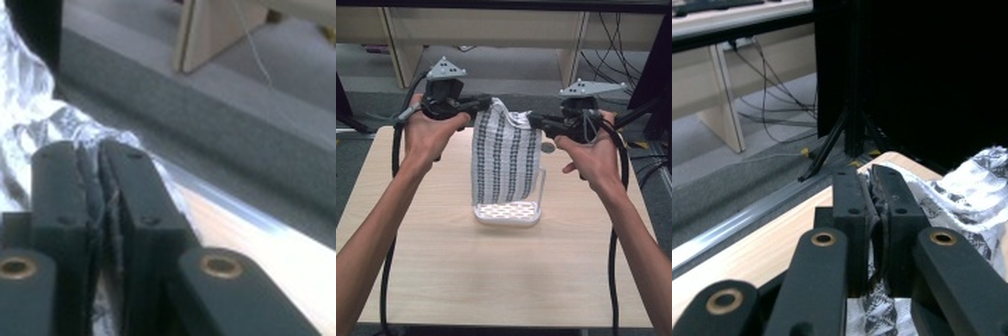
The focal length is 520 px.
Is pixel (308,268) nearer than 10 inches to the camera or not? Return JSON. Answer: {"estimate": false}
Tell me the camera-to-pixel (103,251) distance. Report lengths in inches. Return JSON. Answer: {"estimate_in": 3.5}
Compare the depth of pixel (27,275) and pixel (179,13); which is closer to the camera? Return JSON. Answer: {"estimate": "pixel (27,275)"}
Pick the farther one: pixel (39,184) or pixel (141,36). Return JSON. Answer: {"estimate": "pixel (141,36)"}
